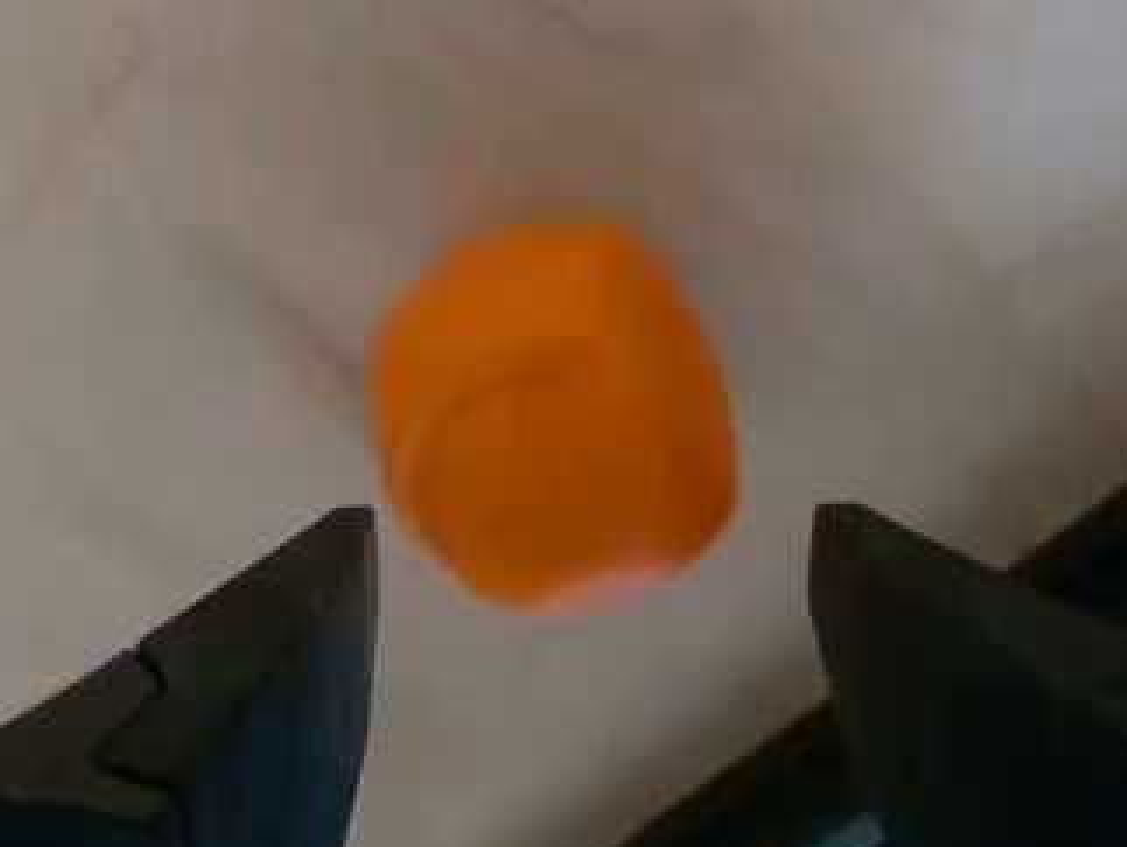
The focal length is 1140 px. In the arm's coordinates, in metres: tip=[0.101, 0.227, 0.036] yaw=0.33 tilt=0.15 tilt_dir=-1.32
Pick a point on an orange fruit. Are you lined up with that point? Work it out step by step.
Orange fruit: at (540, 365)
Going straight down, the gripper lands at: (589, 549)
Offset right in the image ≈ -0.004 m
Offset up in the image ≈ 0.018 m
Image right, in the arm's axes = (cos(yaw), sin(yaw)) = (cos(0.33), sin(0.33)) = (0.946, 0.324)
Image up, in the arm's axes = (-sin(yaw), cos(yaw)) = (-0.324, 0.946)
Move = offset right × image right + offset up × image up = -0.004 × (0.946, 0.324) + 0.018 × (-0.324, 0.946) = (-0.010, 0.016) m
New position = tip + move = (0.101, 0.227) + (-0.010, 0.016) = (0.091, 0.243) m
Length of the move = √((-0.010)² + 0.016²) = 0.019 m
Lined up (within 0.02 m)? 0.019 < 0.02, so yes
